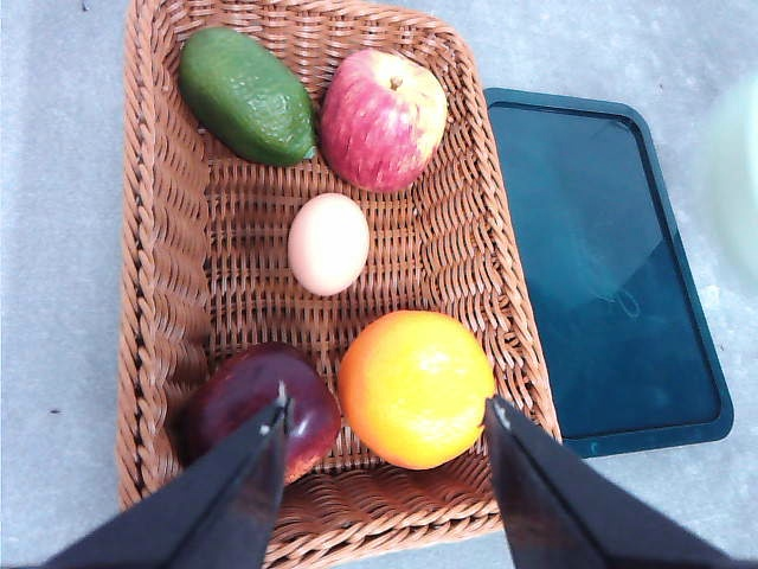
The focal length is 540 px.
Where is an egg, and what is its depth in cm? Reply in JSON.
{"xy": [327, 243], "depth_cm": 27.9}
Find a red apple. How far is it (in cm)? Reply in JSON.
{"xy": [385, 106], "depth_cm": 28.2}
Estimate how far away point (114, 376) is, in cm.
27.4
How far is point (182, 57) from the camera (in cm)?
28.6
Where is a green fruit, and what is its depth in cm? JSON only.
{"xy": [249, 100], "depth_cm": 28.2}
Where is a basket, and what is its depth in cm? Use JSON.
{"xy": [211, 289], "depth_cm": 29.3}
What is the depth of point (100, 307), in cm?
28.2
